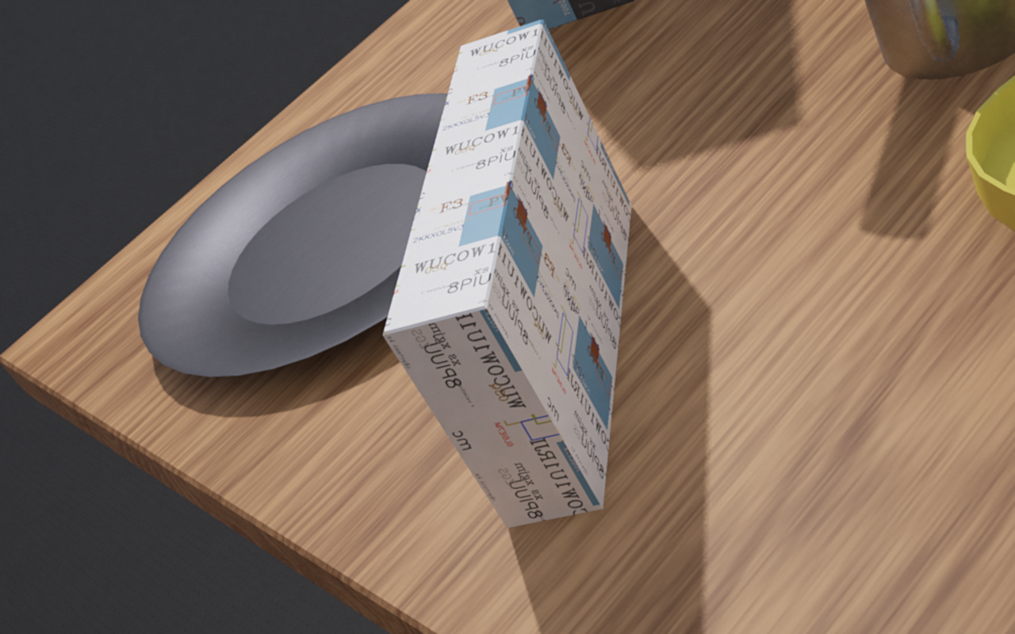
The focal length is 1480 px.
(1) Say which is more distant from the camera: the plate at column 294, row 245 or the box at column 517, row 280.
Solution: My answer is the plate.
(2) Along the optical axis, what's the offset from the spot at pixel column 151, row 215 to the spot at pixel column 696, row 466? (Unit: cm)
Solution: I'd say -175.7 cm.
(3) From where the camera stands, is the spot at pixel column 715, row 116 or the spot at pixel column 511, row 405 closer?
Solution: The spot at pixel column 511, row 405, I think.
